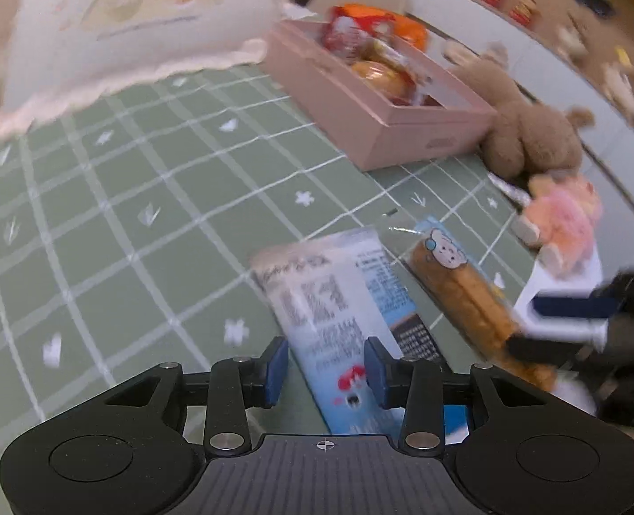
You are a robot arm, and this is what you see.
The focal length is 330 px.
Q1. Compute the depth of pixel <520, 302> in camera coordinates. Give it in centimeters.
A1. In camera coordinates, pixel <520, 302> has a depth of 25 centimetres.

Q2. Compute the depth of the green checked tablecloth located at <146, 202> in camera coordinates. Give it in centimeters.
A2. In camera coordinates, the green checked tablecloth located at <146, 202> has a depth of 20 centimetres.

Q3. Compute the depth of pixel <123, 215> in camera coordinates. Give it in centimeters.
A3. In camera coordinates, pixel <123, 215> has a depth of 19 centimetres.

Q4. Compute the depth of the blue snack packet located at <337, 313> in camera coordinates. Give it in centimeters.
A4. In camera coordinates, the blue snack packet located at <337, 313> has a depth of 18 centimetres.

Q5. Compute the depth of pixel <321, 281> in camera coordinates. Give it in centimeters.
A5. In camera coordinates, pixel <321, 281> has a depth of 19 centimetres.

